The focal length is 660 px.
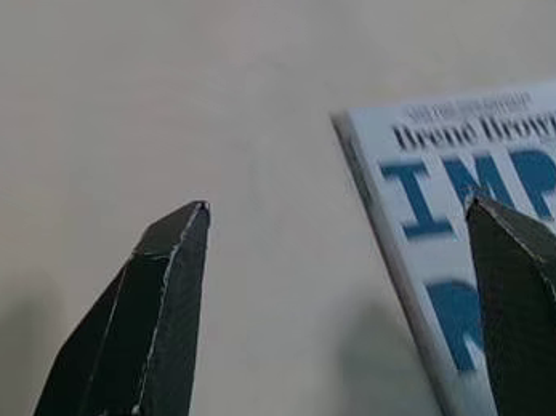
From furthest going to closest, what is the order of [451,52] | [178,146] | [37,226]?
[451,52] > [178,146] > [37,226]

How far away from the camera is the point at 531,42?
52.7cm

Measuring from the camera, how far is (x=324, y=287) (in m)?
0.247

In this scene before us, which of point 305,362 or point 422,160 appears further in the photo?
point 422,160

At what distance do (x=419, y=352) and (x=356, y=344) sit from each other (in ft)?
0.104

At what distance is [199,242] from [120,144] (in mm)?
126

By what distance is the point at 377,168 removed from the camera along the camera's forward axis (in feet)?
0.996

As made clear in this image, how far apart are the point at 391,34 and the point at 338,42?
5.6cm

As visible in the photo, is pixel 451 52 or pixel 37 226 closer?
pixel 37 226

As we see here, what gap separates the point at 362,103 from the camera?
331mm

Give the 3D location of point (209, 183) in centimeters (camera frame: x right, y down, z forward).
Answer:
(-2.5, -0.9, 24.1)

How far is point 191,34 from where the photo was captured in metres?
0.282

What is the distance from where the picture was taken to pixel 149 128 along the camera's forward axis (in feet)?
0.783

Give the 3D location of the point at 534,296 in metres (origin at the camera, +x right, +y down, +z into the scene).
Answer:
(0.032, 0.011, 0.086)

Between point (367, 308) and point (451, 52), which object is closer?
point (367, 308)

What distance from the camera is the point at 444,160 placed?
0.327 m

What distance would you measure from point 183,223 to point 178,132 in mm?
149

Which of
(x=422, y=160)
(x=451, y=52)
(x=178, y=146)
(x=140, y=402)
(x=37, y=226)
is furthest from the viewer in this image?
(x=451, y=52)

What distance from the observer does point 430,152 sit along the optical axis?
1.068 ft

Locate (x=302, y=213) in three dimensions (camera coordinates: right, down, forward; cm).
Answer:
(1.0, 0.2, 26.2)

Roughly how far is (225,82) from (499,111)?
0.561 feet

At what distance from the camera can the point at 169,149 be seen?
0.239 meters
